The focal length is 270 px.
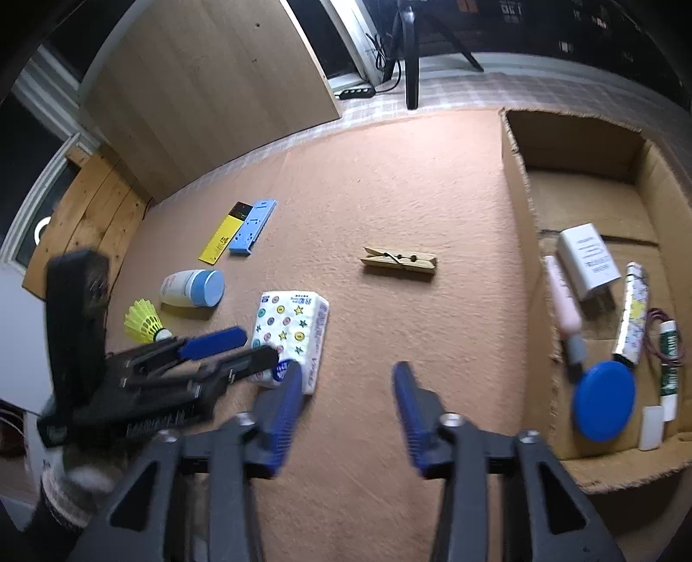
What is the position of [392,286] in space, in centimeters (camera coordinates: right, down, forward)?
(3.5, -1.0, 20.3)

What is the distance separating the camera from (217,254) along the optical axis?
317mm

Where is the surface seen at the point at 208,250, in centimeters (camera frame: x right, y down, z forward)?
(-19.3, -6.9, 33.1)

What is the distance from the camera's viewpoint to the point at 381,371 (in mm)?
181

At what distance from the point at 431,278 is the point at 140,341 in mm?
366

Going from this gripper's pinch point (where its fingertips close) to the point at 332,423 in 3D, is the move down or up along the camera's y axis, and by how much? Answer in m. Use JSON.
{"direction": "down", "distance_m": 0.053}

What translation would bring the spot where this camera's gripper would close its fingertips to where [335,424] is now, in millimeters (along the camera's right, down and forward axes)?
(-9, 54, 48)

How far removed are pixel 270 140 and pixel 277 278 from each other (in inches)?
11.98

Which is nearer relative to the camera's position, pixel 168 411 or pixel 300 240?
pixel 168 411

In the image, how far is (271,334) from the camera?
195 mm

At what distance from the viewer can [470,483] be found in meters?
0.05

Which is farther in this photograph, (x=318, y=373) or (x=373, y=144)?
(x=373, y=144)

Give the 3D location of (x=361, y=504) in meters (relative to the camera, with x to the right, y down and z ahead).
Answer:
(0.010, 0.143, 0.146)

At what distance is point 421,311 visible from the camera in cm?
18.6

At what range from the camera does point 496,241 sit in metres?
0.18

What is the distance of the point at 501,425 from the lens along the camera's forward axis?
13.4 cm

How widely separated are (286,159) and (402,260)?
0.26m

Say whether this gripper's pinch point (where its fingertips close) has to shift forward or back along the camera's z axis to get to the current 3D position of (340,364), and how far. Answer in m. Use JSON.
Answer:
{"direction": "forward", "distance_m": 0.066}

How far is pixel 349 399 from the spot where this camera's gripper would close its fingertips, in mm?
63

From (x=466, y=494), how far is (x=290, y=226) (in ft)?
0.91

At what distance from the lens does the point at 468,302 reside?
0.572 ft

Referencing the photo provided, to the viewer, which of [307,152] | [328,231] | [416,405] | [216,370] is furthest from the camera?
[307,152]

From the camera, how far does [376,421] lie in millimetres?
168

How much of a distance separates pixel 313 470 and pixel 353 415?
55 millimetres

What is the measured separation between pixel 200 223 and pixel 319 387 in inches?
13.67

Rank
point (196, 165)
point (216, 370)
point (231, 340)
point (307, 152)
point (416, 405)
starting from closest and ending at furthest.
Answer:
point (416, 405) < point (216, 370) < point (231, 340) < point (307, 152) < point (196, 165)
